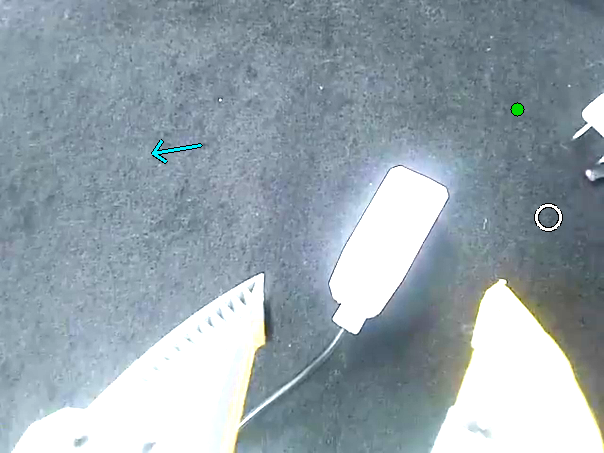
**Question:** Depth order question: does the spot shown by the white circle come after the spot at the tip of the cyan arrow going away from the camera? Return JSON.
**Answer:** {"answer": false}

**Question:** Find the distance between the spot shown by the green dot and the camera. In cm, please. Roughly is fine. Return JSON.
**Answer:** {"answer_cm": 17}

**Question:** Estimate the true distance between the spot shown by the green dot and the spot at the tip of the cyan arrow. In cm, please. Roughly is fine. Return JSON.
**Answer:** {"answer_cm": 15}

